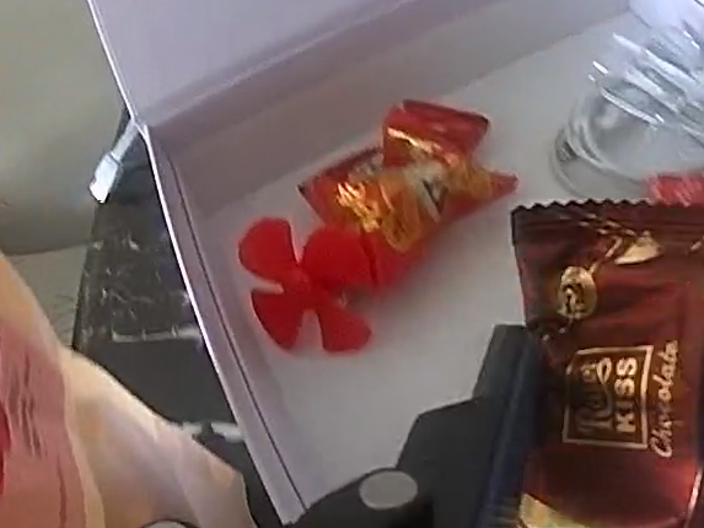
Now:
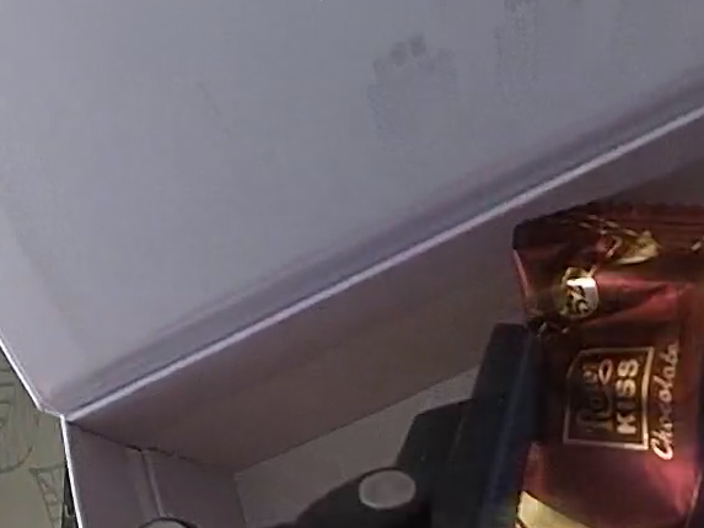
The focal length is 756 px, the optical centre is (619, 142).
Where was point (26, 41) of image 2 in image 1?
out of view
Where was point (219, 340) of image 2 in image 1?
[233, 79]
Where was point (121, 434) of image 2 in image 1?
[167, 146]
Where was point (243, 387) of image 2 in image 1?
[234, 121]
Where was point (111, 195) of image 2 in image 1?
[193, 11]
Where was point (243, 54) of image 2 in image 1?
out of view
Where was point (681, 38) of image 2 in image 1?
out of view
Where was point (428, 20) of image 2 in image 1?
out of view
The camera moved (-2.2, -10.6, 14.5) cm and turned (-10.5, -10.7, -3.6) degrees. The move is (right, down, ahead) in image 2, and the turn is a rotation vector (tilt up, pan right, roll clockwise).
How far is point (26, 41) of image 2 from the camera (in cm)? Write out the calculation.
Same point in image 1: out of view, so can't triangulate
Depth ≈ 9.0 cm
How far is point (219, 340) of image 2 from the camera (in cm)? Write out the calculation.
Same point in image 1: (233, 79)
Lens distortion: too large to triangulate
Depth ≈ 10.6 cm
